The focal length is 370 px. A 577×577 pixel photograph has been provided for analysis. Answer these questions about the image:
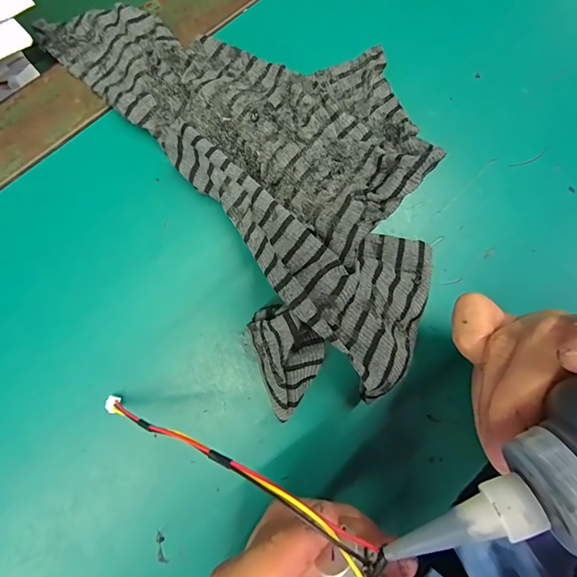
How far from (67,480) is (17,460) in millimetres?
30

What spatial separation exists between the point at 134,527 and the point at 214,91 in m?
0.243

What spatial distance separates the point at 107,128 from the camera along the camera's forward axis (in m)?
0.217

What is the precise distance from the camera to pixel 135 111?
210 millimetres

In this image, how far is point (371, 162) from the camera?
0.210m

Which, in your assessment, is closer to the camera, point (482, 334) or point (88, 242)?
point (482, 334)

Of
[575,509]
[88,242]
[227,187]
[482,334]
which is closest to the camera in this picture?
[575,509]

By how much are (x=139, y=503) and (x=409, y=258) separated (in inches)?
7.64

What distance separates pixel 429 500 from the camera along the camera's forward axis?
21.1cm

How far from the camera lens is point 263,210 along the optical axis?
7.43 inches

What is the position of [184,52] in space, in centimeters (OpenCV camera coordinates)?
(-6.4, -14.6, 20.9)

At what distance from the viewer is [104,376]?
0.207m

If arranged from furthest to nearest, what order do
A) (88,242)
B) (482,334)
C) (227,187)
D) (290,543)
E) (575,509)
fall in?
(88,242) > (227,187) > (482,334) > (290,543) > (575,509)

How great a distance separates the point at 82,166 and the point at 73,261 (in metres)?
0.061

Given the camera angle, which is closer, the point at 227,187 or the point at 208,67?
the point at 227,187

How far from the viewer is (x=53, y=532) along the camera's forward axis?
0.193 metres

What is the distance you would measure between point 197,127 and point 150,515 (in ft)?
0.705

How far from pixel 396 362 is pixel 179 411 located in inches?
4.60

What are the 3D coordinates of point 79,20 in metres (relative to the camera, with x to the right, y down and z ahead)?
(-0.141, -0.180, 0.222)

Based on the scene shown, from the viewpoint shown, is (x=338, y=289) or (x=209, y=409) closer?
(x=338, y=289)

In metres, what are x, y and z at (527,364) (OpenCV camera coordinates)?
(0.082, 0.025, 0.136)

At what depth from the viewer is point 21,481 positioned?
0.643 feet

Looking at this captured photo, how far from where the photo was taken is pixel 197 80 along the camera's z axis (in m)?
0.216
